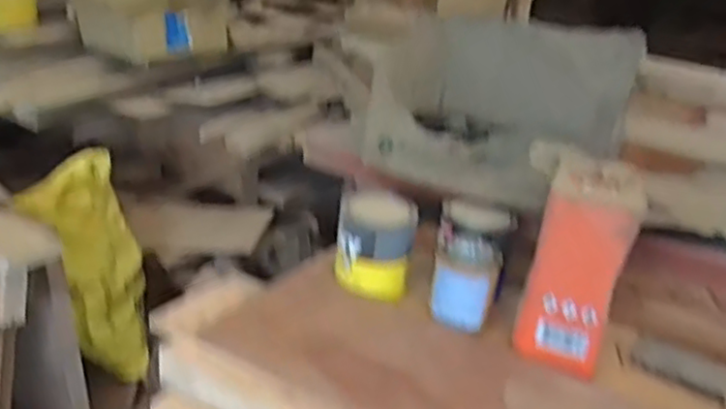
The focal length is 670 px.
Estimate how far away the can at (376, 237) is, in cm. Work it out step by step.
Endpoints: (376, 189), (376, 299)
Physical span ~ 15.5 cm
Apparent span = 299 - 189 = 110 px
Distance = focal length * physical span / apparent span = 670 * 15.5 / 110 = 94.4 cm
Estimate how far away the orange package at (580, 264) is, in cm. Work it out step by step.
Endpoints: (610, 161), (544, 363)
Physical span ~ 26.0 cm
Apparent span = sqrt((610 - 544)**2 + (363 - 161)**2) = 213 px
Distance = focal length * physical span / apparent span = 670 * 26.0 / 213 = 81.8 cm
